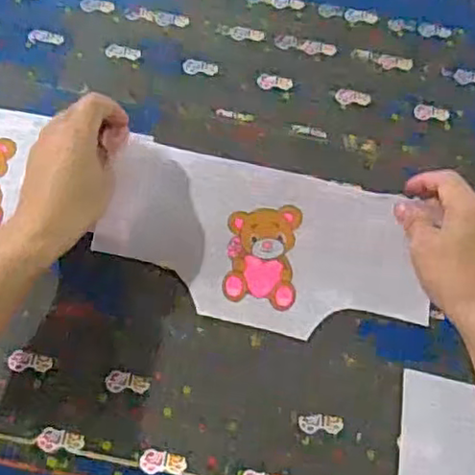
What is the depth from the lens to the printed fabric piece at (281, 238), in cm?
53.5
